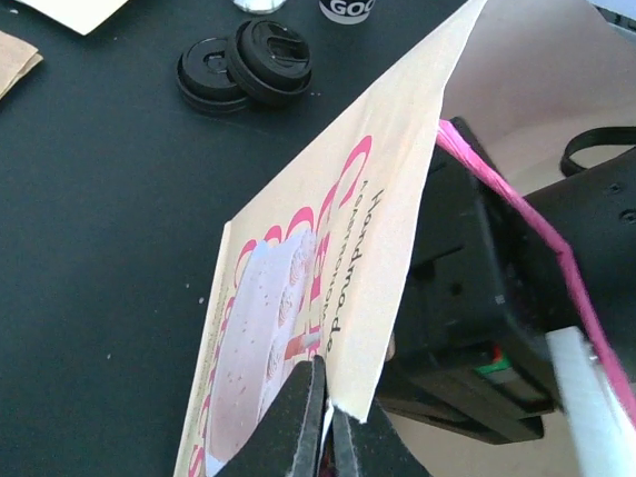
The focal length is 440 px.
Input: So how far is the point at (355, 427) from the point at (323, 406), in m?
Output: Approx. 0.014 metres
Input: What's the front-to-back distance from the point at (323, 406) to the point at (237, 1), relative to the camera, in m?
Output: Approx. 0.407 metres
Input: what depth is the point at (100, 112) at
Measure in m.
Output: Approx. 0.421 metres
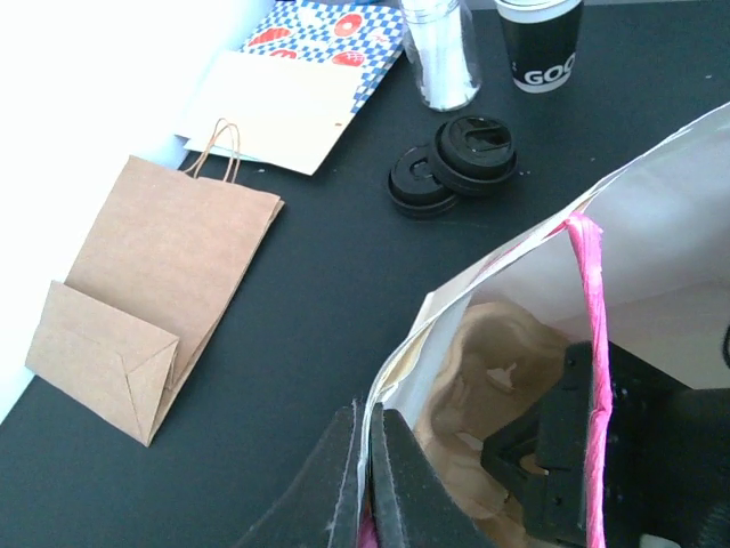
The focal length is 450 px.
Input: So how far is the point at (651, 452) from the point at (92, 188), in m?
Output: Approx. 0.661 metres
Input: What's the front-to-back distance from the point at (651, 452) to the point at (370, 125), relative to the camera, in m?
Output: Approx. 0.415 metres
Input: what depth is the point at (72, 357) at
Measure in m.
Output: Approx. 0.523 metres
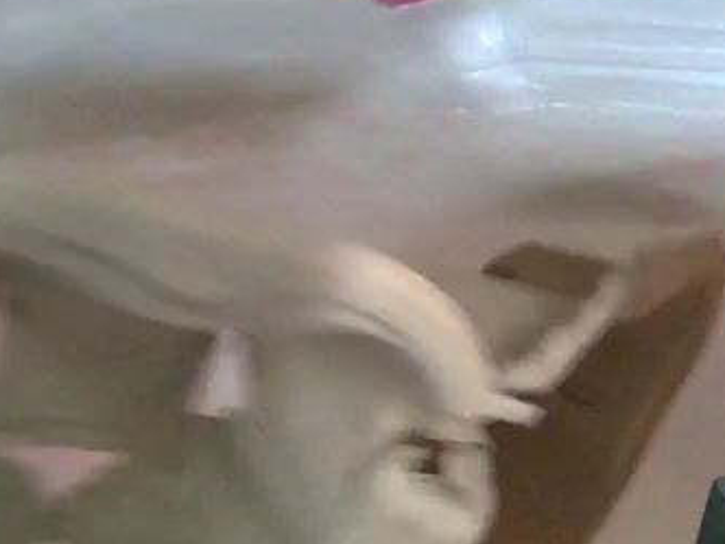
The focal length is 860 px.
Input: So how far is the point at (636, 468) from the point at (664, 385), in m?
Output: Approx. 0.031 metres
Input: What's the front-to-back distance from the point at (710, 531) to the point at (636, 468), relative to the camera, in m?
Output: Approx. 0.212 metres
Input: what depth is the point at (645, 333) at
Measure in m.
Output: Approx. 0.300 metres
